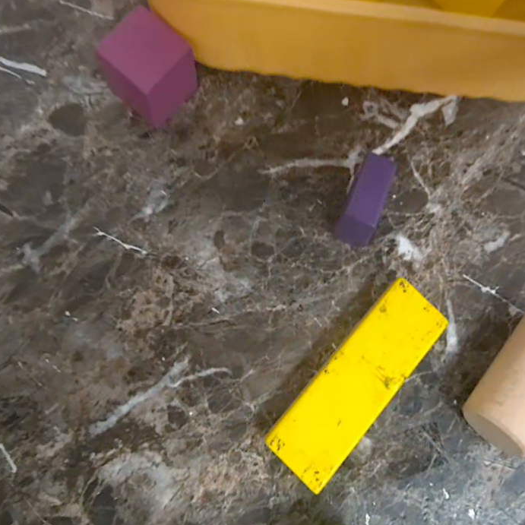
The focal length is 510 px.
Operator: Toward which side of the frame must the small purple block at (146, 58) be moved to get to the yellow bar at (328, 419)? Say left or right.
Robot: right
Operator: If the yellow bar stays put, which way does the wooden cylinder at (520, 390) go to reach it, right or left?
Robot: left
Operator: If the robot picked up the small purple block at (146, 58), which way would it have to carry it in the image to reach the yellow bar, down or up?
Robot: down
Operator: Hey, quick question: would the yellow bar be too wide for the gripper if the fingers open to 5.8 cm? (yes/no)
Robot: no
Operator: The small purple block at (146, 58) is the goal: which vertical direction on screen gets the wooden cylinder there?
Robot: up
